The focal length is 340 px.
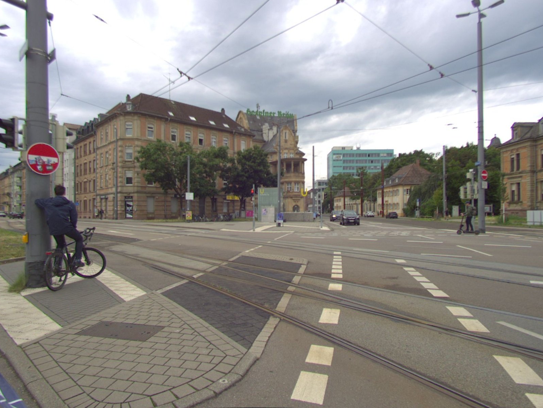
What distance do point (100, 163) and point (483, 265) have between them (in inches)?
2258

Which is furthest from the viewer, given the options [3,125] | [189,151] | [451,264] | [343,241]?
[189,151]

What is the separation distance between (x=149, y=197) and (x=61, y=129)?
150ft

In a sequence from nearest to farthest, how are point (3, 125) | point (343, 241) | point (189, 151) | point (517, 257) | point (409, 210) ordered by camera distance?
1. point (3, 125)
2. point (517, 257)
3. point (343, 241)
4. point (189, 151)
5. point (409, 210)

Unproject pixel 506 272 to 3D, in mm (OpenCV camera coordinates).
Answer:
(5451, 1549, 8150)

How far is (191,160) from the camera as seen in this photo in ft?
135

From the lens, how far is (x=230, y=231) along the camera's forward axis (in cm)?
2619

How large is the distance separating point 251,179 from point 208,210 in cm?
1083

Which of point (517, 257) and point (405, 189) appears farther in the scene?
point (405, 189)

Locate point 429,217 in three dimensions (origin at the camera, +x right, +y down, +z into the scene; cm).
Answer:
(2941, 233, 6458)

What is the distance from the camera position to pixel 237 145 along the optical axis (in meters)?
62.5

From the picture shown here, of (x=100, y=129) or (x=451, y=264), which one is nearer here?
(x=451, y=264)

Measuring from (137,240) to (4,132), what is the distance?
10814 mm

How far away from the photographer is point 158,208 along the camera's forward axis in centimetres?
5099

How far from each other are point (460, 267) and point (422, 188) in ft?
219

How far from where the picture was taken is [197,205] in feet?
184

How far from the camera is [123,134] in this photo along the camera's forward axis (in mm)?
48608

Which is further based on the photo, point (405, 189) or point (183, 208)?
point (405, 189)

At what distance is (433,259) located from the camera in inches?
406

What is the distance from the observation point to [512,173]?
50.8 m

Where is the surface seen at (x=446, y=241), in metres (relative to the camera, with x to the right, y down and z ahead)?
(7.69, 1.58, 15.29)

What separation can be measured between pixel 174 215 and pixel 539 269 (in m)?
49.7

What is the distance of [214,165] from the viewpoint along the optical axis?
46.6 meters
